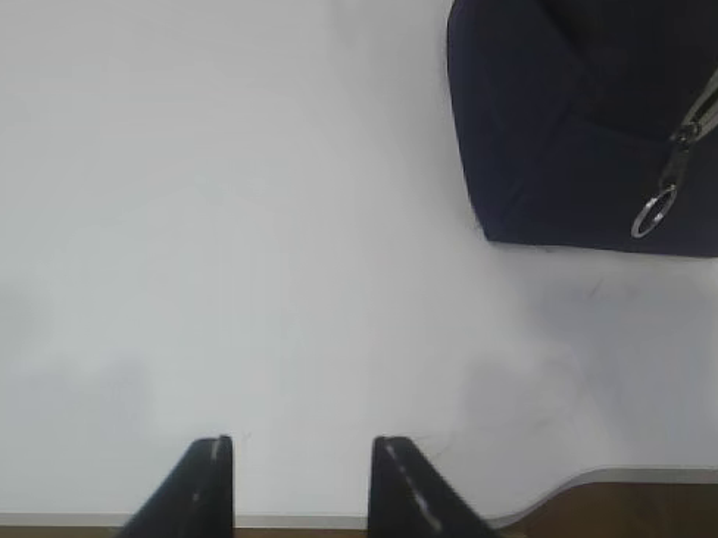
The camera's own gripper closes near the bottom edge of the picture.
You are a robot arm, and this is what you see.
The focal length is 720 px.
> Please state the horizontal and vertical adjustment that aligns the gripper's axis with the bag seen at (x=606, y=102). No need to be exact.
5 inches right and 2 inches up
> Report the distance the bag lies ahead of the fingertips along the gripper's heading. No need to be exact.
8 inches
